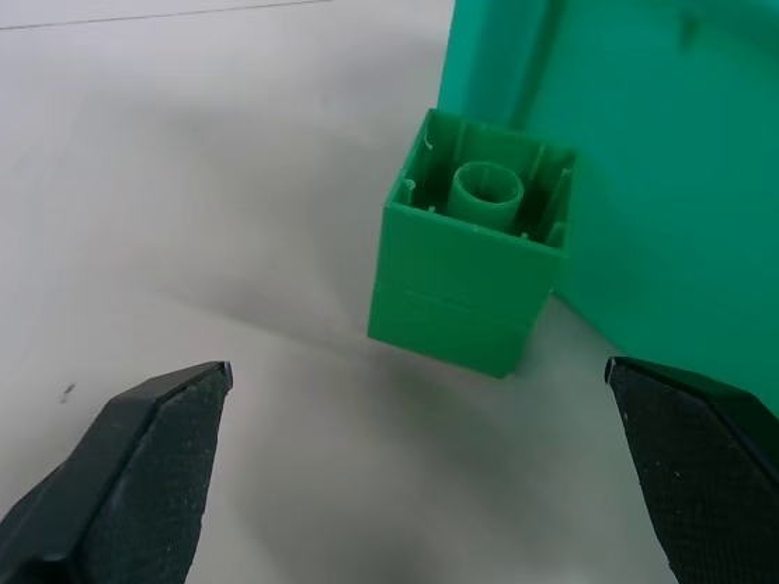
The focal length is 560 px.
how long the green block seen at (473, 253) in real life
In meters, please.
0.056
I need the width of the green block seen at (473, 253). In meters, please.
0.036
